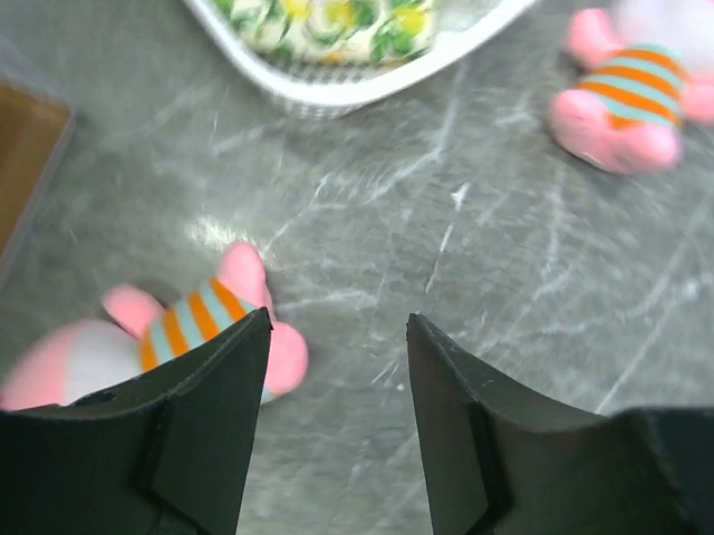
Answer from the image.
Q1. Give the depth of the surface at column 550, row 140 relative to the camera. In cm, please. Digits only.
A1. 37.8

Q2. Does the striped shirt at column 195, row 323 appear deeper in the image than the surface at column 710, row 264? Return a boolean.
A2. false

Q3. Given the surface at column 668, row 295 and the surface at column 42, row 139, return the one closer to the camera.
A3. surface at column 42, row 139

Q4. Is the surface at column 298, row 169 out past 15 centimeters from the camera? Return a boolean.
A4. true

Q5. Tell me how far into the scene the surface at column 369, row 70 sits, measured from the camera. In cm, please. Digits only.
A5. 33.2

Q6. Estimate the distance between the camera and the surface at column 394, row 386. In cm, please. Digits only.
A6. 33.8

